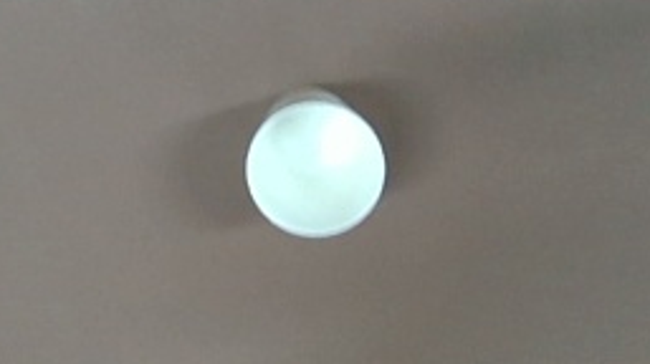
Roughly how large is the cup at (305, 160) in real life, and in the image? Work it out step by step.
True size ≈ 7.7 cm
Edge pixels: (258, 129), (373, 206)
Size in pixels = √((373 − 258)² + (206 − 129)²) = 138 px
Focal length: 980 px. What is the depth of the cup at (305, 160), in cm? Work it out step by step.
Distance = focal length × true size ÷ size in pixels = 980 × 7.7 ÷ 138 = 54.7 cm
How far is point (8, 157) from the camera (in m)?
0.635
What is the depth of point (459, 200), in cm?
63.7
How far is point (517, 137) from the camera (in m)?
0.629
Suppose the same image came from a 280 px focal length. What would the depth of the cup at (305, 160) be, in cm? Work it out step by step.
Distance = focal length × true size ÷ size in pixels = 280 × 7.7 ÷ 138 = 15.6 cm
